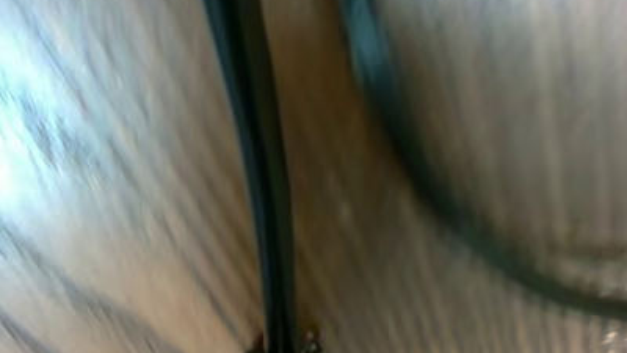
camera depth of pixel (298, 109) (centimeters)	7.2
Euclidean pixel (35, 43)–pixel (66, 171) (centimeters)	1.9
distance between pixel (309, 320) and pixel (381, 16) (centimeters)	5.4
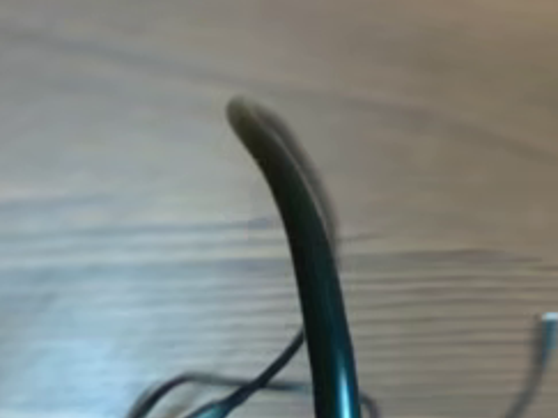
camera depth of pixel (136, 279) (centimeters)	42.1
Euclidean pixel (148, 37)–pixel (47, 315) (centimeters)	17.7
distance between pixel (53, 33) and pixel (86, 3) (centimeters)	2.8
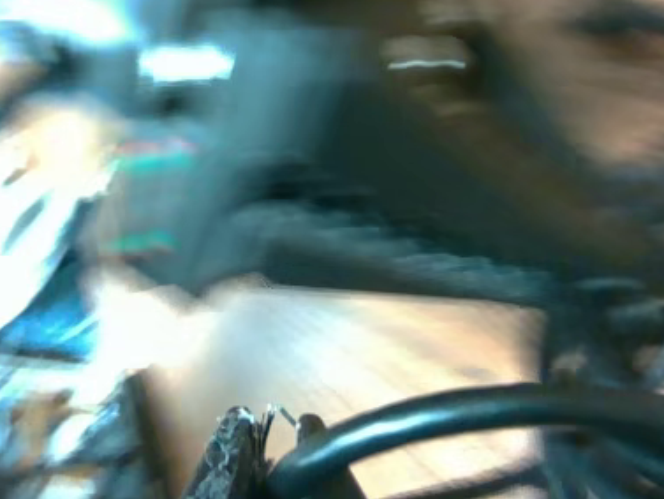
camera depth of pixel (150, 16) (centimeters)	8.2
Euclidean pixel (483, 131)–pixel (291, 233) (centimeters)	3.5
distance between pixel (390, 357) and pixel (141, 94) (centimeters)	16.2
